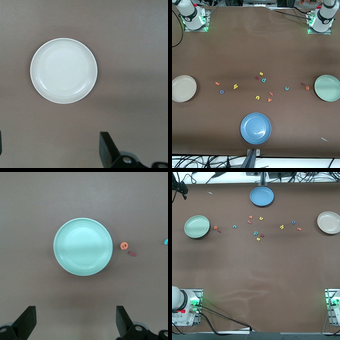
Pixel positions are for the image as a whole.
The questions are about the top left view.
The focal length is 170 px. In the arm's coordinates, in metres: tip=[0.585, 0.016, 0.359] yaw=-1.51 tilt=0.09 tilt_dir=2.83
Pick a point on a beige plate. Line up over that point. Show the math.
Beige plate: pixel (63, 70)
Spot straight below the gripper: (62, 70)
Gap right in the image ≈ 0.005 m
Gap up in the image ≈ 0.000 m
Image right, in the arm's axes = (cos(yaw), sin(yaw)) = (cos(-1.51), sin(-1.51)) = (0.061, -0.998)
Image up, in the arm's axes = (-sin(yaw), cos(yaw)) = (0.998, 0.061)
Move = gap right × image right + gap up × image up = 0.005 × (0.061, -0.998) + 0.000 × (0.998, 0.061) = (0.000, -0.005) m
New position = tip + move = (0.585, 0.016) + (0.000, -0.005) = (0.585, 0.011) m
Distance to move = √(0.000² + (-0.005)²) = 0.005 m
Lined up before moving (within 0.02 m)? 0.005 < 0.02, so yes
